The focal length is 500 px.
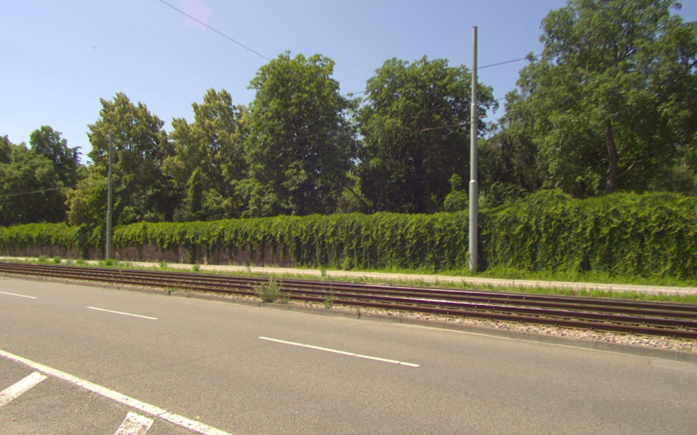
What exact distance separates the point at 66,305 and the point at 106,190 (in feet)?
108

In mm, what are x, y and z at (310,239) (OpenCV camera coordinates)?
(-2134, 1177, 27374)

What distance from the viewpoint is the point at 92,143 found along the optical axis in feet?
147

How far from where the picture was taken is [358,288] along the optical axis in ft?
58.7

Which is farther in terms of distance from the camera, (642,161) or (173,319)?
(642,161)

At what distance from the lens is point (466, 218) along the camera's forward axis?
72.7ft

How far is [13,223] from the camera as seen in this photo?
60.6 meters

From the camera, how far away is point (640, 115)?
24.8 metres

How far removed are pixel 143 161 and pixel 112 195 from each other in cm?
463

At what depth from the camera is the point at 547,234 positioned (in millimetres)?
20082

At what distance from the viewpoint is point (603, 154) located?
27420 millimetres

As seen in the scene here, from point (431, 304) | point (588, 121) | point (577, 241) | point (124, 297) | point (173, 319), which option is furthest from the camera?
point (588, 121)

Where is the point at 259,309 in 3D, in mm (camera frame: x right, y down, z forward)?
(-2176, 2175, 11847)

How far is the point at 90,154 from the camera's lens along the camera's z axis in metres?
44.9

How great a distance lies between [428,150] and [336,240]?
381 inches

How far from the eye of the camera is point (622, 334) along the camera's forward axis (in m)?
9.00

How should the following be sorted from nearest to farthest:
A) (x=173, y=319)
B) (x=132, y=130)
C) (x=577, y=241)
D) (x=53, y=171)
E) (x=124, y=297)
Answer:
(x=173, y=319) → (x=124, y=297) → (x=577, y=241) → (x=132, y=130) → (x=53, y=171)

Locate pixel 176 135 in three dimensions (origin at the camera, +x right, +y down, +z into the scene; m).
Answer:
(-15.28, -7.06, 43.10)

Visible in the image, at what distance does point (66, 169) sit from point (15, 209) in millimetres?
11466

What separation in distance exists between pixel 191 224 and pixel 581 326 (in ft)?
105

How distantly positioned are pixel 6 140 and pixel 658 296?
8100cm

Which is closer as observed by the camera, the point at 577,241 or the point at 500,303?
the point at 500,303

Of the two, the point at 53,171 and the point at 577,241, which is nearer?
the point at 577,241
